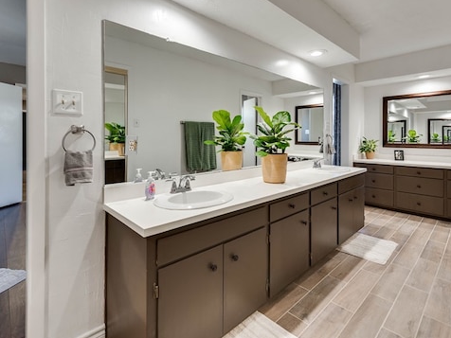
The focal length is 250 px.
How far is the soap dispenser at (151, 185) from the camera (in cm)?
157.7
